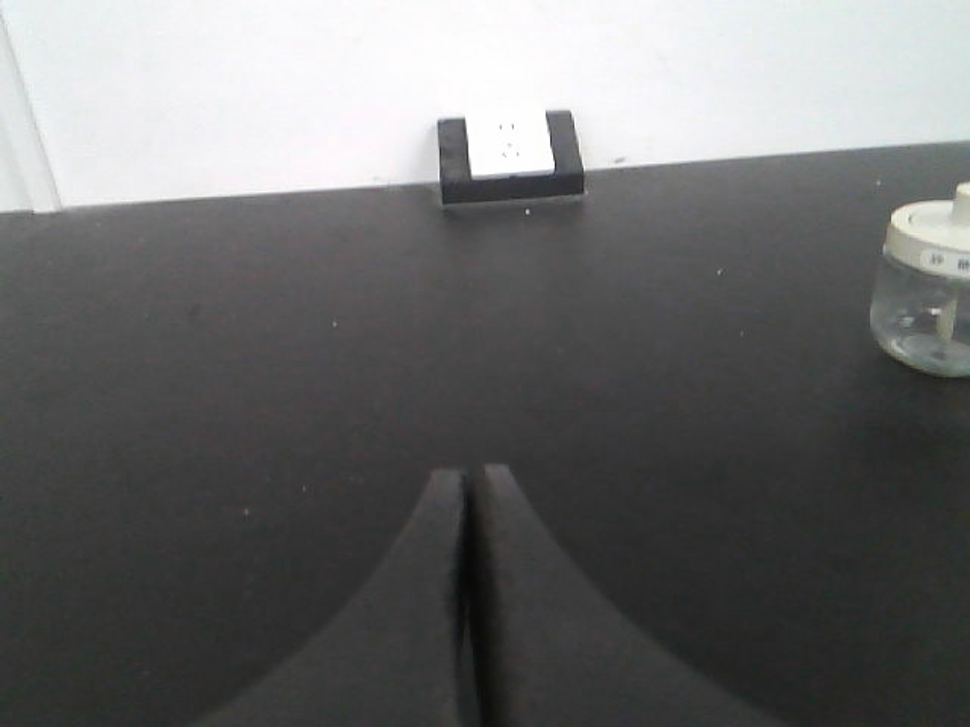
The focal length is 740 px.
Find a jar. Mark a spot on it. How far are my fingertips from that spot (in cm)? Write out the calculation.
Where the fingertips would meet: pixel (468, 515), depth ≈ 12.0 cm
Jar: pixel (920, 296), depth ≈ 40.4 cm
Ahead = object depth - fingertip depth = 40.4 - 12.0 = 28.4 cm
Right of the fingertips ≈ 24.3 cm
Down from the fingertips ≈ -4.8 cm
Total distance = √(ahead² + right² + down²) = √(28.4² + 24.3² + (-4.8)²) = 37.7 cm
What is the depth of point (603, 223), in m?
0.687
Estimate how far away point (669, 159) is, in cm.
84.4
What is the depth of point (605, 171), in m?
0.835
